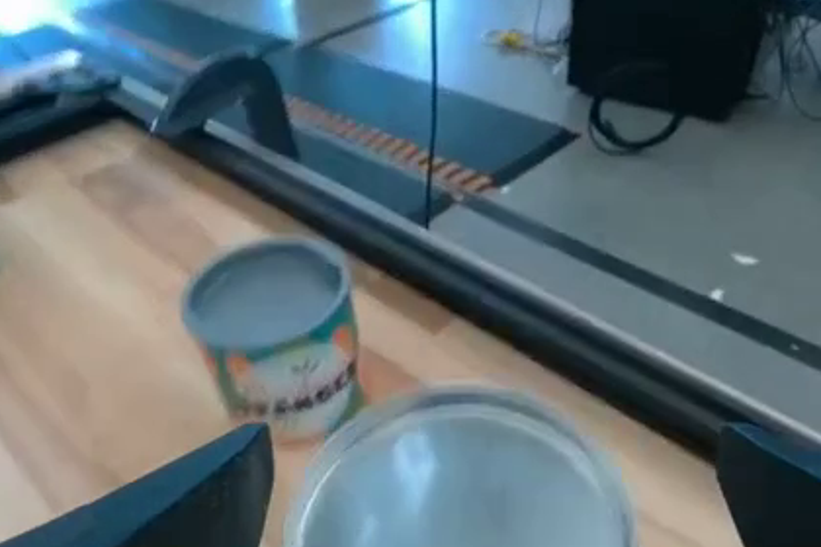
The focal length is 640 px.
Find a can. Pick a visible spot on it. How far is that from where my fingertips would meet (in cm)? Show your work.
Where the fingertips would meet: at (506, 447), depth ~ 10.9 cm
Can: at (268, 305), depth ~ 23.9 cm
Ahead = object depth - fingertip depth = 23.9 - 10.9 = 13.0 cm
Right of the fingertips ~ -7.7 cm
Down from the fingertips ~ -3.1 cm
Straight-line distance = sqrt(ahead**2 + right**2 + down**2) = sqrt(13.0**2 + (-7.7)**2 + (-3.1)**2) = 15.4 cm
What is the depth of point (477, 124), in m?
2.30
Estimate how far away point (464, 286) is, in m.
0.30
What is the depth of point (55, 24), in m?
3.29
